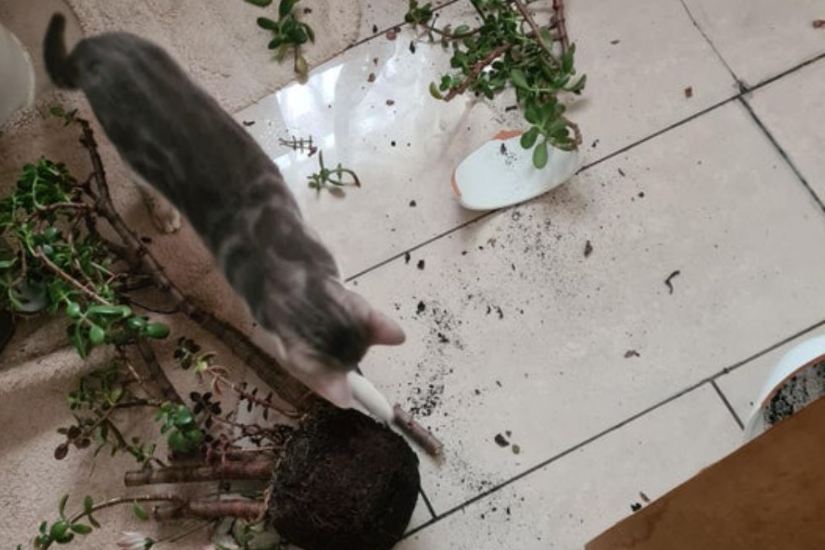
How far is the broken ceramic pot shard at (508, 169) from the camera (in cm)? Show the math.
Edge pixels: (454, 195), (577, 150)
Physical size: about 19.2 cm
Size in the image = sqrt((577 - 454)^2 + (195 - 150)^2) = 131 px
Focal length: about 1060 px
Distance from the camera = focal length * physical size / size in the image = 1060 * 19.2 / 131 = 155.4 cm
